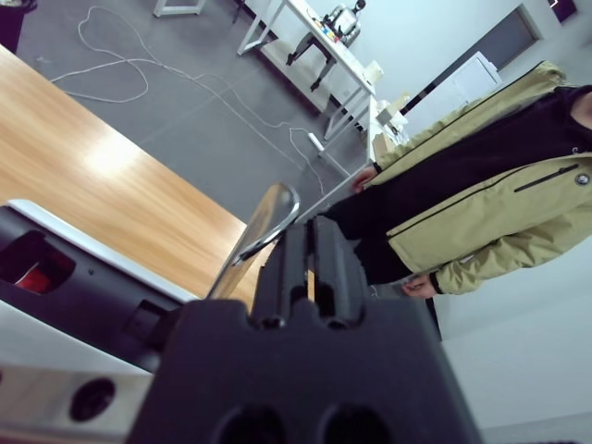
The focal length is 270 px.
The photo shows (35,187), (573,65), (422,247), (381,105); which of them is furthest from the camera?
(573,65)

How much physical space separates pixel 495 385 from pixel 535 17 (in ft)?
13.089

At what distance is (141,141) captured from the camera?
153.4cm

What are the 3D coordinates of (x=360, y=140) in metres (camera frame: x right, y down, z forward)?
(0.852, -1.441, 4.145)

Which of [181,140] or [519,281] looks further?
[519,281]

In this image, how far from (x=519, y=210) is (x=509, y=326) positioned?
1942mm

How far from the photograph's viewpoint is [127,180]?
46.2 centimetres

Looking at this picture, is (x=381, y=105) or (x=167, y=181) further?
(x=381, y=105)

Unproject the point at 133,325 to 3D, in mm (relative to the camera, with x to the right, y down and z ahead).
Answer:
(-111, 58, 179)

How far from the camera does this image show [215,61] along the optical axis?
2518 millimetres

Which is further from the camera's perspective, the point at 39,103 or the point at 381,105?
the point at 381,105

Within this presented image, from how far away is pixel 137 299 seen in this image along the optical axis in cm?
18.6

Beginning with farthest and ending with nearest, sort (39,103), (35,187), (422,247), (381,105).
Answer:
(381,105) > (422,247) > (39,103) > (35,187)

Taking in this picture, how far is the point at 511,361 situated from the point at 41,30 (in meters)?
3.564

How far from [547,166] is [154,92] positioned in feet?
6.803

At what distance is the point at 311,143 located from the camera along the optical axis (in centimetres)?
301.9

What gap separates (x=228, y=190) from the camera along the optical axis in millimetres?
1782

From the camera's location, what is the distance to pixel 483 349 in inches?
82.55

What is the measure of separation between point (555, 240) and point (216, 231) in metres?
0.737

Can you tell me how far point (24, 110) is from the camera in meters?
0.401

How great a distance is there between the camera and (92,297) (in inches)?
6.60

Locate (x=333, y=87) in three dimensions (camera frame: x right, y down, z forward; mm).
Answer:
(416, -2078, 3847)

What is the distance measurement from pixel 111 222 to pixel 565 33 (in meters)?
4.847
